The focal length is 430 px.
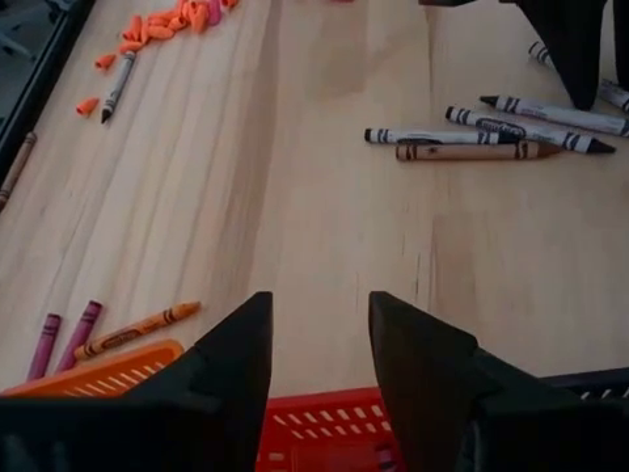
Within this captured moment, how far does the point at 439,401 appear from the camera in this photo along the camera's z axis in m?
0.071

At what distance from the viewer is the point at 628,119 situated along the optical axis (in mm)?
241

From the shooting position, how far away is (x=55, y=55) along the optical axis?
456mm

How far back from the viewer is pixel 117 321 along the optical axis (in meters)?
0.280

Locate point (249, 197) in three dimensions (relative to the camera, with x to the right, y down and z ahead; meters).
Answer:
(-0.046, -0.027, 0.297)

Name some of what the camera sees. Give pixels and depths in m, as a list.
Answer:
- red tray (325, 426): 0.189 m

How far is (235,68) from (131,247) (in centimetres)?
17.8

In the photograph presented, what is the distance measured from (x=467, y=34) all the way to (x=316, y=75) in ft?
0.367

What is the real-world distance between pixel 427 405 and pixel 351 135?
24.4 centimetres

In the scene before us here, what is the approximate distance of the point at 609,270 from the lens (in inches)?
8.40

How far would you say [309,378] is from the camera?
228 millimetres

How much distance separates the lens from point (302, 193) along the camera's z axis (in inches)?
11.26

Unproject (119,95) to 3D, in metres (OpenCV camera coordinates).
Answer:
(-0.189, -0.137, 0.400)

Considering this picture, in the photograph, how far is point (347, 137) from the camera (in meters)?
0.297

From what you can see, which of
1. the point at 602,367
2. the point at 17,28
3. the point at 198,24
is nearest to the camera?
the point at 602,367

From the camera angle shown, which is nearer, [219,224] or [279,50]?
[219,224]

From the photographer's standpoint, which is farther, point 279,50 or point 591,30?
point 279,50

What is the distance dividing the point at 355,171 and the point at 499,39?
0.138 meters
